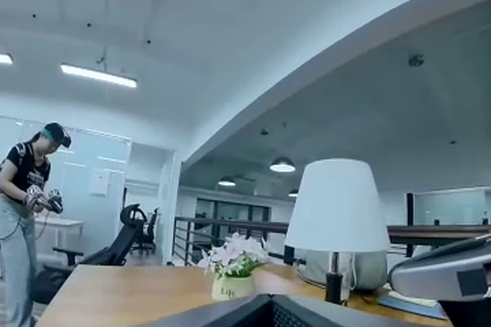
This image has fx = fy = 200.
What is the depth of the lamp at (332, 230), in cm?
35.6
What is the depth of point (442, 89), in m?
2.361
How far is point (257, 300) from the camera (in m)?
0.097
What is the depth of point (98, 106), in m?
2.870
